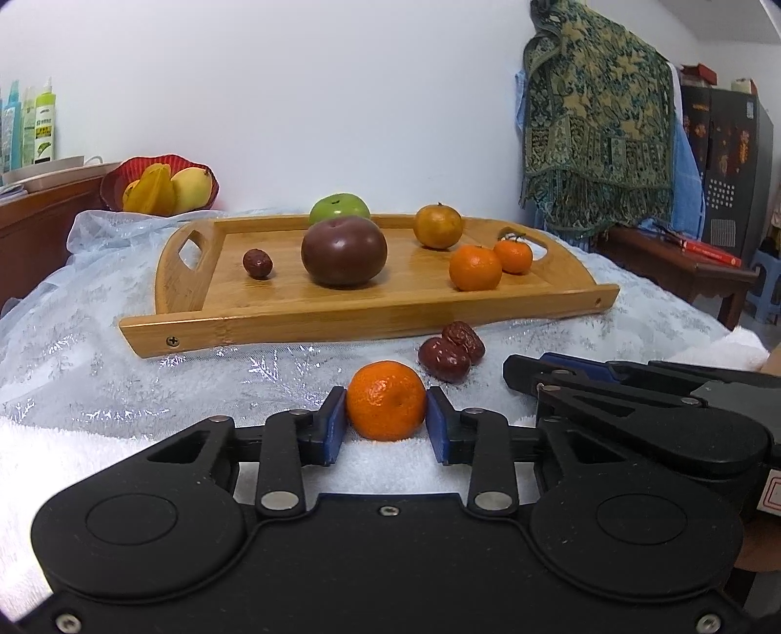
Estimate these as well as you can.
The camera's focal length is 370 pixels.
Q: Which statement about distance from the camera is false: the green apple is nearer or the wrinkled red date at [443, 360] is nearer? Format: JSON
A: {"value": "the green apple is nearer"}
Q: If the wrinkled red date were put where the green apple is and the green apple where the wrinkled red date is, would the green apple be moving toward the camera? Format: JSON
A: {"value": "yes"}
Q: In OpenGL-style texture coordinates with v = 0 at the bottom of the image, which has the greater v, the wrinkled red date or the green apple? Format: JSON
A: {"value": "the green apple"}
